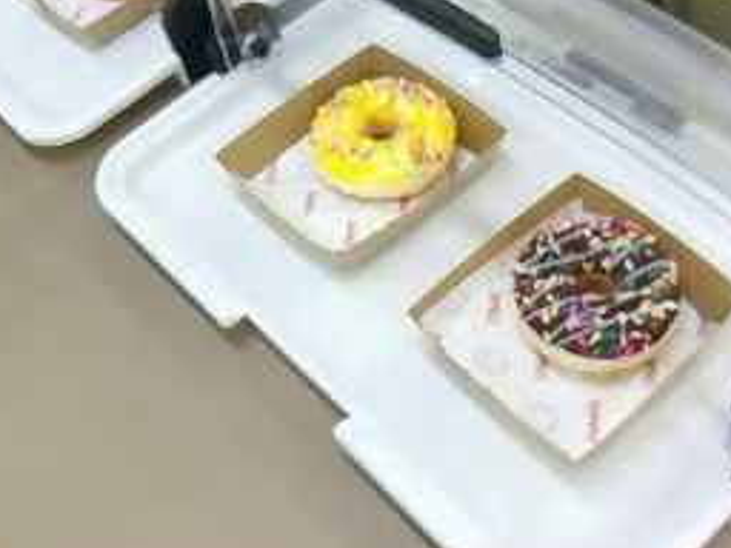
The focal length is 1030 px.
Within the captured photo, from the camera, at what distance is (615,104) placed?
430 mm

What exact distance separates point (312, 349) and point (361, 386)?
3.9cm

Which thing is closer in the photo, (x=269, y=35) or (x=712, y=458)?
(x=712, y=458)

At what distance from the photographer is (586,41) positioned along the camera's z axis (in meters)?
0.456

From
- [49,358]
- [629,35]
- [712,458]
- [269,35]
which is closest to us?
[629,35]

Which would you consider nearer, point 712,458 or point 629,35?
point 629,35

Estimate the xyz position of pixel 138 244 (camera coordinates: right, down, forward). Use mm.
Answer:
(-144, -20, 647)

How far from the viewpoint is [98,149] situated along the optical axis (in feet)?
2.415

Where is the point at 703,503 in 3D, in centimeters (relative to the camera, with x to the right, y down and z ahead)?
(17.2, 11.0, 49.2)

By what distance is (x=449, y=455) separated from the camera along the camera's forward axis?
0.542 meters

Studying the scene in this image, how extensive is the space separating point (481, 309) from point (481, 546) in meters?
0.137

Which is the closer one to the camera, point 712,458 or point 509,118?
point 712,458

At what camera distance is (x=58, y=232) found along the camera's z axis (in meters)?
0.695

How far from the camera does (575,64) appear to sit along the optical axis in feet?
1.459

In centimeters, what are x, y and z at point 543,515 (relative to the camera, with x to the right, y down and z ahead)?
(9.4, 12.1, 51.7)

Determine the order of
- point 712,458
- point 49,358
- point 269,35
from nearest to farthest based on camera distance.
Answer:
point 712,458
point 49,358
point 269,35

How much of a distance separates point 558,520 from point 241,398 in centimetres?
19.7

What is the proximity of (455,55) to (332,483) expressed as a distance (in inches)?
12.39

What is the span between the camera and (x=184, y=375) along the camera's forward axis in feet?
1.997

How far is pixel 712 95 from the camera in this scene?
43.7 cm

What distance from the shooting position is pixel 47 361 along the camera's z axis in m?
0.629

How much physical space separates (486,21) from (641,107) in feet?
0.270

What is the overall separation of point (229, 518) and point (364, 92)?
0.292 meters
